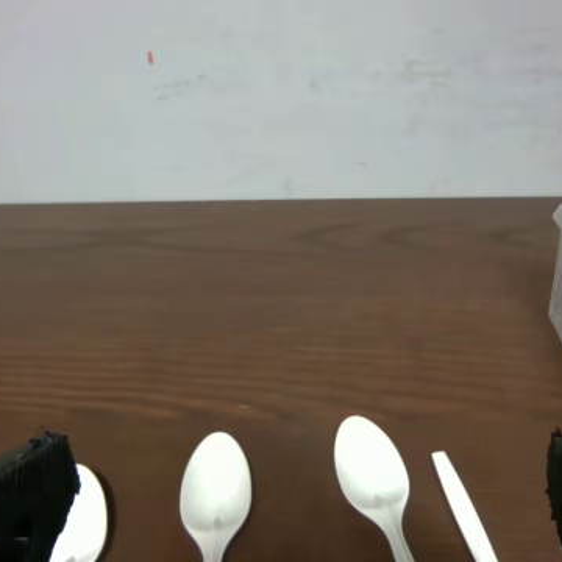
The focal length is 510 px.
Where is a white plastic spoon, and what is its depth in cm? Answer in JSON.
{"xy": [372, 475], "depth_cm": 27.2}
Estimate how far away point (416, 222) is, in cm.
54.9
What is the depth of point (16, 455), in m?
0.081
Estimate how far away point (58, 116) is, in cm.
57.4
